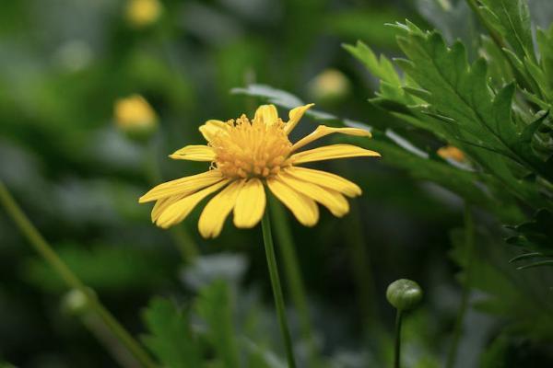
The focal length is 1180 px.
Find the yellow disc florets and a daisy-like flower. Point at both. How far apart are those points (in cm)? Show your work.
Yellow disc florets: pixel (252, 148), depth ≈ 24.1 cm
Daisy-like flower: pixel (257, 172), depth ≈ 23.7 cm
Gap across the image ≈ 0.5 cm
Depth gap = 24.1 − 23.7 = 0.4 cm
Distance = √(gap across the image² + depth gap²) = √(0.5² + 0.4²) = 0.6 cm
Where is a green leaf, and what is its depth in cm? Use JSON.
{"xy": [468, 106], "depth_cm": 22.8}
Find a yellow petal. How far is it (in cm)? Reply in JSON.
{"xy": [332, 153], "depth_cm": 23.1}
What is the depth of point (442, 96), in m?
0.227
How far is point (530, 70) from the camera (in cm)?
22.9
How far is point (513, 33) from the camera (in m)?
0.231
